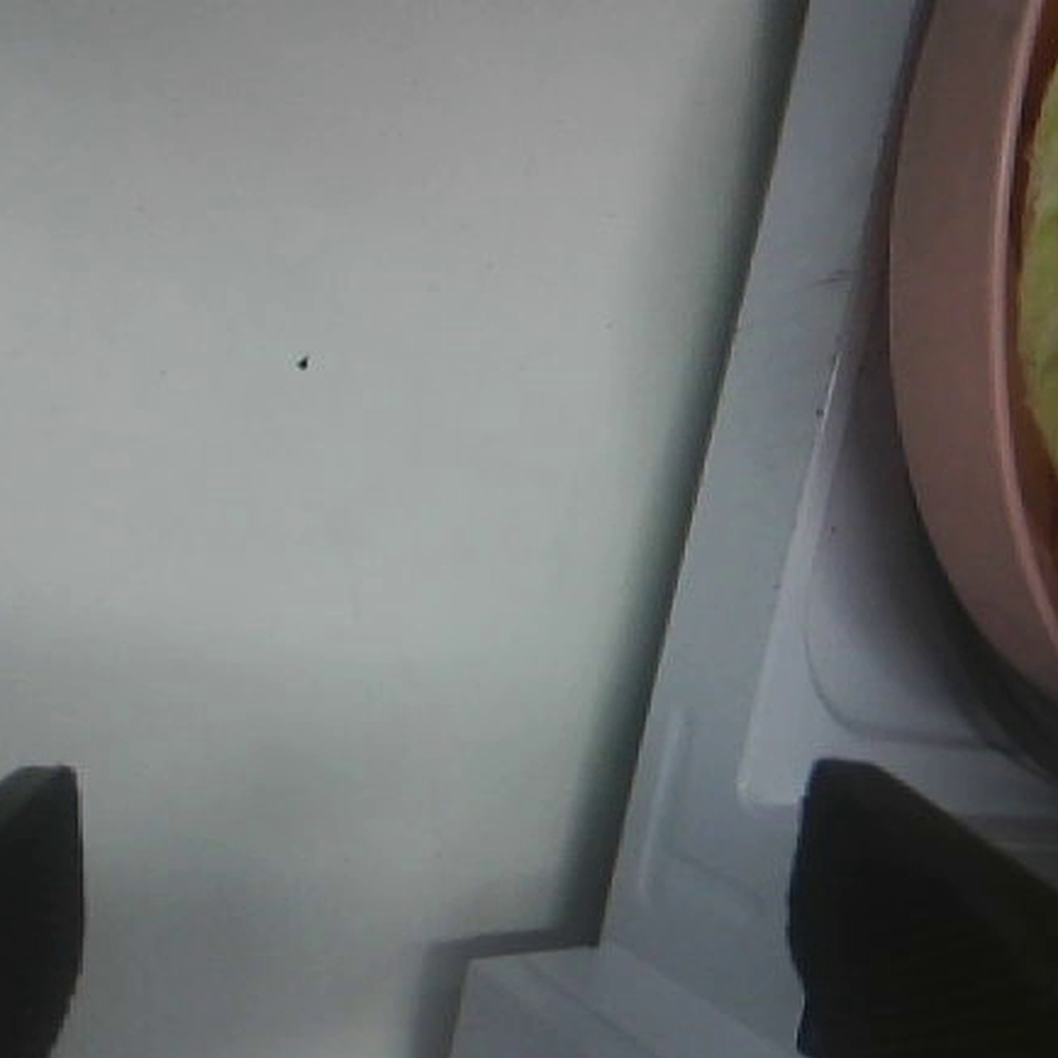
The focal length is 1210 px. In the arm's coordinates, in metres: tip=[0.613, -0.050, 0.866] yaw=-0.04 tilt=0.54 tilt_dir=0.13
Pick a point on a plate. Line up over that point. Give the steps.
Plate: pixel (954, 364)
Where the gripper would land: (97, 558)
Gap right in the image: about 0.141 m
Gap up in the image: about 0.035 m
Image right, in the arm's axes = (cos(yaw), sin(yaw)) = (cos(-0.04), sin(-0.04)) = (0.999, -0.040)
Image up, in the arm's axes = (-sin(yaw), cos(yaw)) = (0.040, 0.999)
Move = gap right * image right + gap up * image up = 0.141 * (0.999, -0.040) + 0.035 * (0.040, 0.999) = (0.142, 0.029) m
Target = tip + move = (0.613, -0.050) + (0.142, 0.029) = (0.755, -0.021) m
Length of the move = sqrt(0.142^2 + 0.029^2) = 0.145 m
Lined up to begin with (within 0.02 m)? 0.145 >= 0.02, so no
